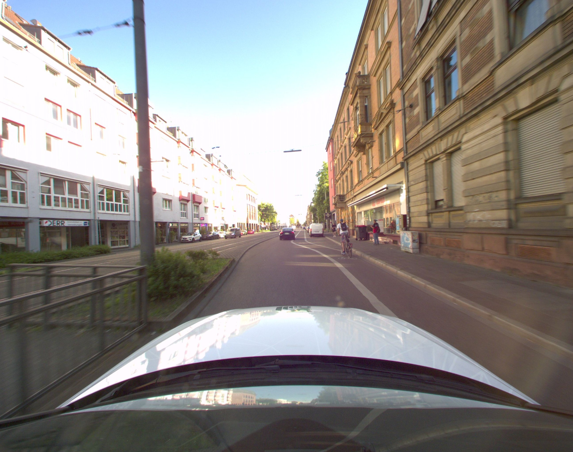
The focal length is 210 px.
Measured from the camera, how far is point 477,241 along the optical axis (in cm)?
672

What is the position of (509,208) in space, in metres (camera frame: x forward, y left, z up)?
(5.84, -5.96, 0.44)

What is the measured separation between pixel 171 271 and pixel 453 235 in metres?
9.03

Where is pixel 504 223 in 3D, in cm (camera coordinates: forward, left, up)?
(586, -585, 2)

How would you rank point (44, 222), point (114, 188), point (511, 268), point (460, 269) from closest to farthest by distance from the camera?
point (511, 268), point (460, 269), point (44, 222), point (114, 188)

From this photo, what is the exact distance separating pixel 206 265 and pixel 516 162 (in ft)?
30.7

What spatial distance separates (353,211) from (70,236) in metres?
28.7

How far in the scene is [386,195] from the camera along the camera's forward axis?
1400 centimetres

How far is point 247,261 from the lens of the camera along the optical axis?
9.95 metres

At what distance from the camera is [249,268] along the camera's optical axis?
828cm

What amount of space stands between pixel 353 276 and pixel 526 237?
4281 mm

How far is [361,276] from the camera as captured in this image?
6.48m

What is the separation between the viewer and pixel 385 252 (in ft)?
35.3

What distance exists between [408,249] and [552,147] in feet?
20.4

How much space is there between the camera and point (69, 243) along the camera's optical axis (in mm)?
20668

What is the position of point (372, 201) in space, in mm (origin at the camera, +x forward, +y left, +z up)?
(16741, -6427, 1797)

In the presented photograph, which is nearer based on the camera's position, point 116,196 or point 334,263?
point 334,263

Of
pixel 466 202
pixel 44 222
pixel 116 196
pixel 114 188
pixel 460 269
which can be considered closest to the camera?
pixel 460 269

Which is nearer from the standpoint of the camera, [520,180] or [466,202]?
[520,180]

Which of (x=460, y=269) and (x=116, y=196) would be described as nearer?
(x=460, y=269)

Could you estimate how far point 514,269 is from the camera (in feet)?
17.9

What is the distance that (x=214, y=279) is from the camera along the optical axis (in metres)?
5.67

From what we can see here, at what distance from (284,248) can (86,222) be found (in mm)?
18759
